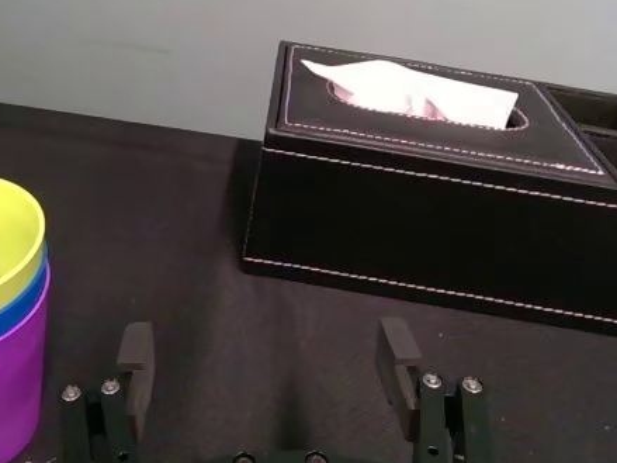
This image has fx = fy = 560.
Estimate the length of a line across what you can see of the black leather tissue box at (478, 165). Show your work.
Real size ≈ 14.8 cm
Edge pixels: (455, 306), (494, 75)
Size in the image = √((494 - 455)² + (306 - 75)²) = 234 px
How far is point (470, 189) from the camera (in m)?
0.271
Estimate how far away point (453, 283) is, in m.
0.306
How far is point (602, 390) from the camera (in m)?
0.280
